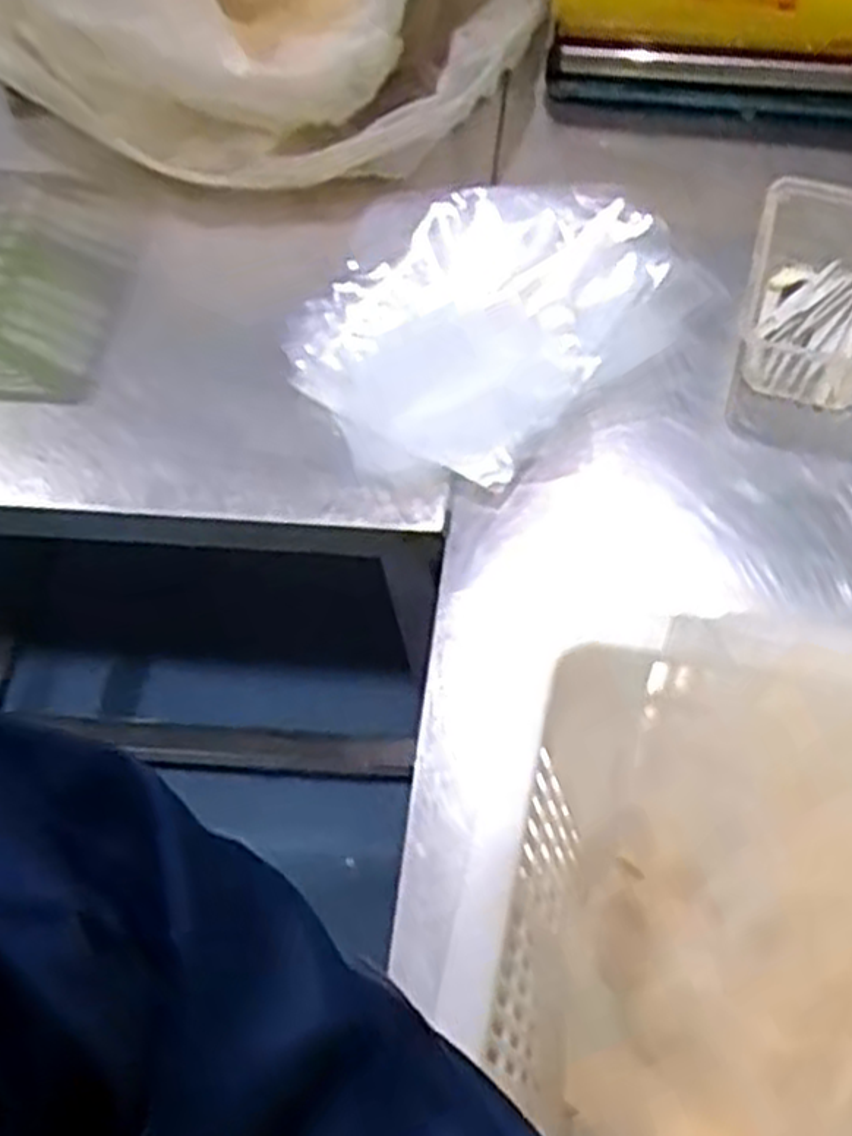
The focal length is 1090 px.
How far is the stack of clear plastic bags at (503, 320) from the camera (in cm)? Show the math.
Opposite edges: (614, 198), (378, 474)
True size: about 28.3 cm
Size in pixels = sqrt((614 - 378)^2 + (474 - 198)^2) = 363 px
Distance from the camera = focal length * true size / size in pixels = 1090 * 28.3 / 363 = 85.0 cm
